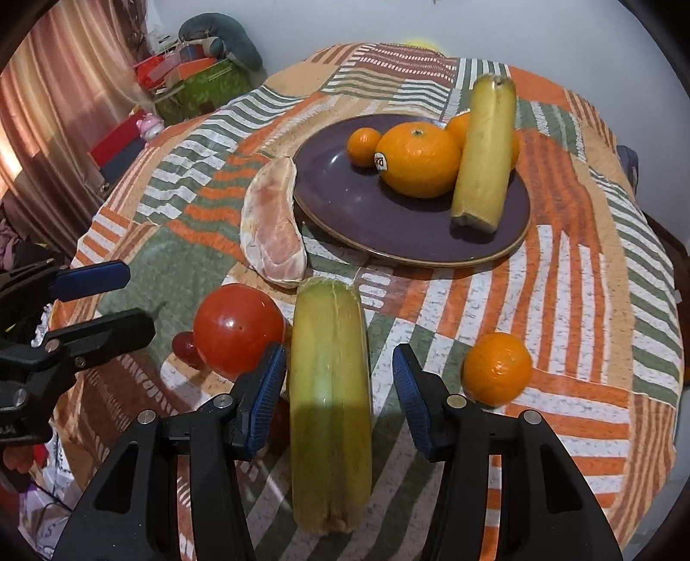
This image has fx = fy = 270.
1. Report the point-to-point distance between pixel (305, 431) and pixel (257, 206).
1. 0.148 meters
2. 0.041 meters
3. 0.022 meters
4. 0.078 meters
1
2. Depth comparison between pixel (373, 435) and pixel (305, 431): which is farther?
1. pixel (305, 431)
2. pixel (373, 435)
2
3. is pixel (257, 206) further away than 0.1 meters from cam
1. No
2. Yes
2
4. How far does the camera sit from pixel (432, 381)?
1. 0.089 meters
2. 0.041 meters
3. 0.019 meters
1
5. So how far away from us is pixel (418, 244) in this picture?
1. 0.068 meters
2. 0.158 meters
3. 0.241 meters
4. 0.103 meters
2
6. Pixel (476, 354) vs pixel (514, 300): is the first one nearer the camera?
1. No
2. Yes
2
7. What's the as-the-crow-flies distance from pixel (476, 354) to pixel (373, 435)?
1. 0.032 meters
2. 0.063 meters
2
